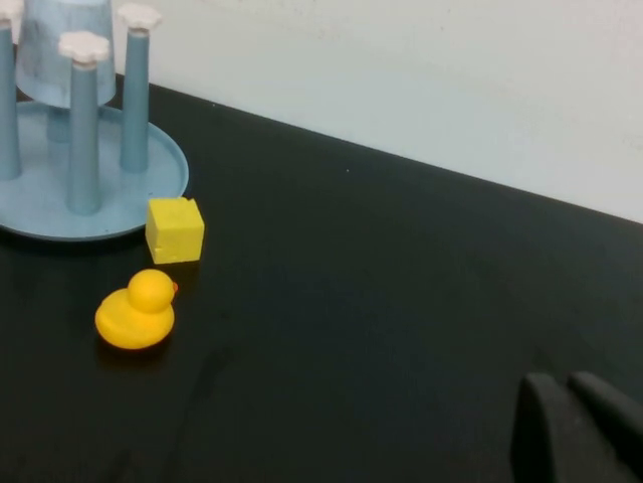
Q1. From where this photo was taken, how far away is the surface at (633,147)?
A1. 0.532 m.

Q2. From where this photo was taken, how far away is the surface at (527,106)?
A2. 0.520 m.

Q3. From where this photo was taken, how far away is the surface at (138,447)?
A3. 0.291 m.

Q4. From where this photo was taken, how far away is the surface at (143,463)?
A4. 0.286 m.

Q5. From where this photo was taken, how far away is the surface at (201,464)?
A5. 0.293 m.

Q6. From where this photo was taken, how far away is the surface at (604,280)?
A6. 0.495 m.

